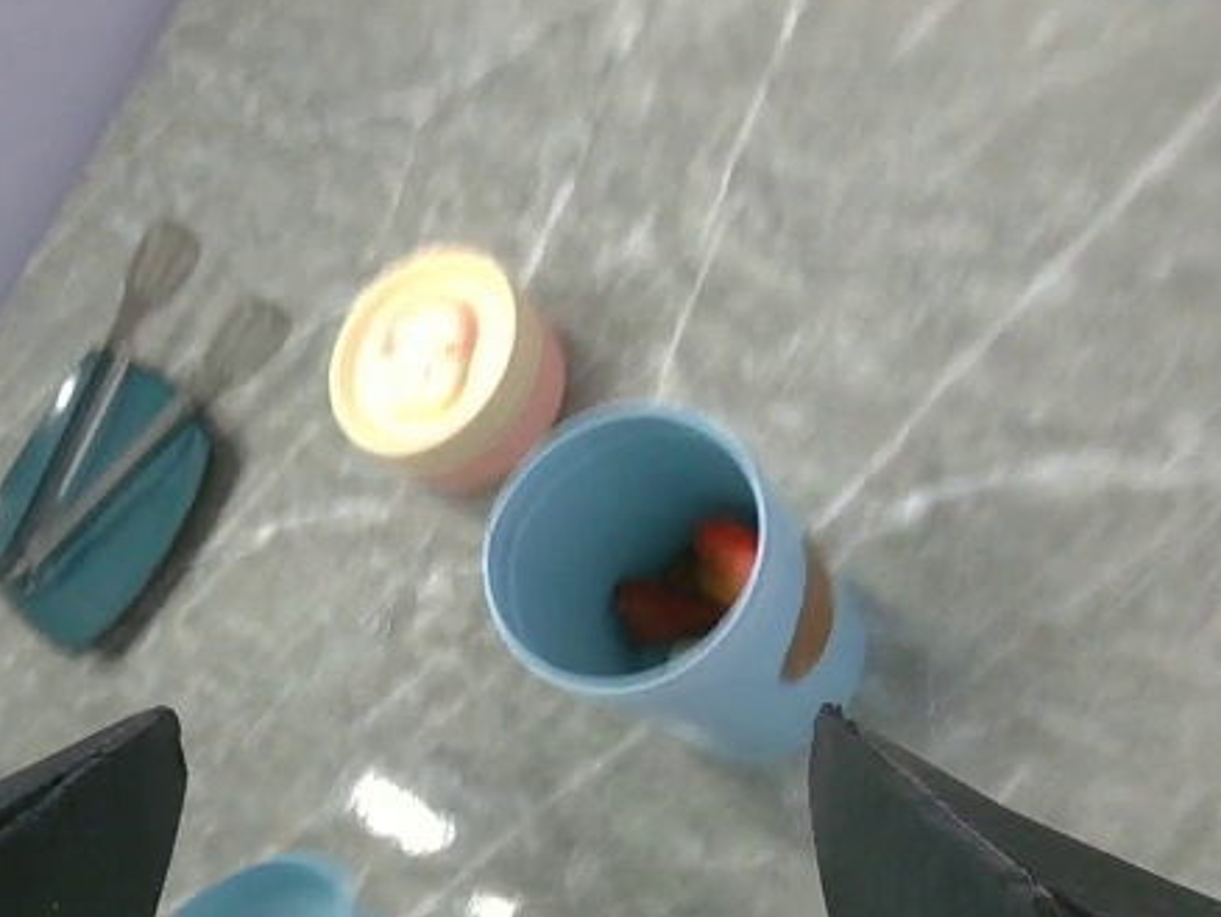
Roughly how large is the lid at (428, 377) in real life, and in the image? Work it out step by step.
Actual size ≈ 11.7 cm
Endpoints: (396, 457), (481, 251)
Size in the image = sqrt((481 - 396)^2 + (457 - 251)^2) = 223 px
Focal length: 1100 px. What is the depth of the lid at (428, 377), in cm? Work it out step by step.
Distance = focal length * actual size / size in the image = 1100 * 11.7 / 223 = 57.7 cm
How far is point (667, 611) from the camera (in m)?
0.49
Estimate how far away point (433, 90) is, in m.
0.72
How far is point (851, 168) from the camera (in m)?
0.55
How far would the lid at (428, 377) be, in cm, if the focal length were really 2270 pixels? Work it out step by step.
Distance = focal length * actual size / size in the image = 2270 * 11.7 / 223 = 119.1 cm
